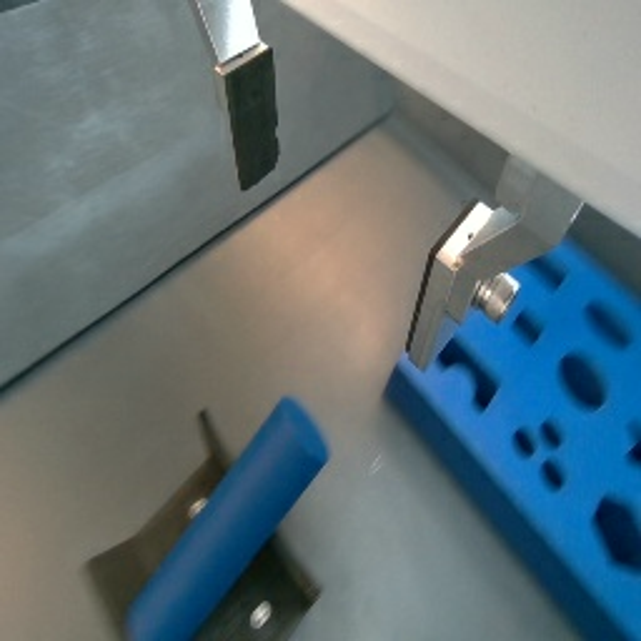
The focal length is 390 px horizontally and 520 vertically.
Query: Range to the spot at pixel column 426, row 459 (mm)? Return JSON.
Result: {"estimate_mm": 354}
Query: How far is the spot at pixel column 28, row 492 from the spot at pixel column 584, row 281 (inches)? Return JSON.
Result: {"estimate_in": 20.8}
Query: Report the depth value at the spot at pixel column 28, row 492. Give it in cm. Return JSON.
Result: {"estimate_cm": 30.6}
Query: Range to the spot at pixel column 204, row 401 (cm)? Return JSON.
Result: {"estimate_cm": 35.4}
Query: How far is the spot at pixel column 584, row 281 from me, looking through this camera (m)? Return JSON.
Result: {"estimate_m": 0.397}
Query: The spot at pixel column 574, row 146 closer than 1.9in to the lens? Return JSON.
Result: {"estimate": false}
